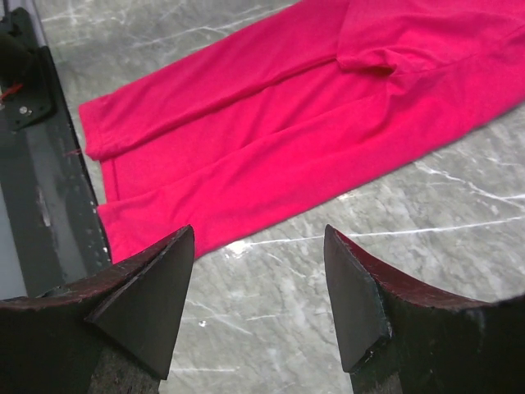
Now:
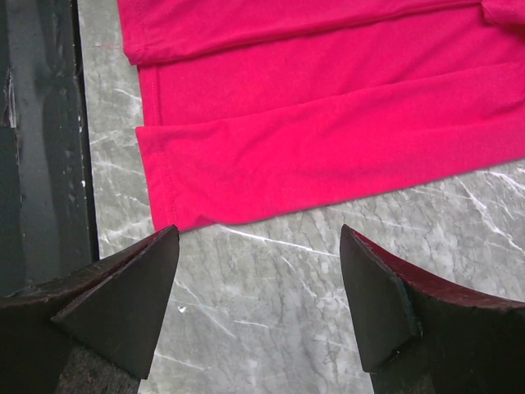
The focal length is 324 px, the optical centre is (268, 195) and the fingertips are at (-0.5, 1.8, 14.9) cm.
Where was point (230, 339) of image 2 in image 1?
[248, 336]
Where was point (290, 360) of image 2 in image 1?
[302, 338]
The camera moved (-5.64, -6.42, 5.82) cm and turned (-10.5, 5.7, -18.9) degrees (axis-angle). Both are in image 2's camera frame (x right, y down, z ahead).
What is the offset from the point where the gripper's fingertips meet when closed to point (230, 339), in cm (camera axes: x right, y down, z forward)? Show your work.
Same point in image 1: (248, 336)
Lens distortion: small
Corrected for the turn = (248, 336) rotated by (10.5, -5.7, 18.9) degrees = (184, 254)
Shift in y = 254 - 339 = -85 px
Pixels from centre = 254 - 195 = 59 px
Depth = (focal length * move down - pixels from centre * move ahead) / shift = (324 * (-6.42) - 59 * 5.82) / (-85) = (-2080.08 - 343.38) / (-85) = -2423.46 / (-85) = 28.5 cm
Right of the camera = (x - centre x) * depth / focal length = (230 - 268) * 28.5 / 324 = -3.3 cm
Down from the camera = (y - centre y) * depth / focal length = (339 - 195) * 28.5 / 324 = 12.7 cm
From the fingertips = (right, down, depth) - fingertips = (-3.3, 12.7, 28.5) - (-0.5, 1.8, 14.9) = (-2.8, 10.9, 13.6) cm
Would the fingertips close on that exact spot? no
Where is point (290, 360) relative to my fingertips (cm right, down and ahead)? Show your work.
Same point in image 1: (302, 338)
Lens distortion: small
Corrected for the turn = (302, 338) rotated by (10.5, -5.7, 18.9) degrees = (233, 271)
Shift in y = 271 - 360 = -89 px
Pixels from centre = 271 - 195 = 76 px
Depth = (focal length * move down - pixels from centre * move ahead) / shift = (324 * (-6.42) - 76 * 5.82) / (-89) = (-2080.08 - 442.32) / (-89) = -2522.4 / (-89) = 28.3 cm
Right of the camera ≈ 1.9 cm
Down from the camera ≈ 14.6 cm
From the fingertips = (right, down, depth) - fingertips = (1.9, 14.6, 28.3) - (-0.5, 1.8, 14.9) = (2.4, 12.8, 13.4) cm
Would the fingertips close on that exact spot? no
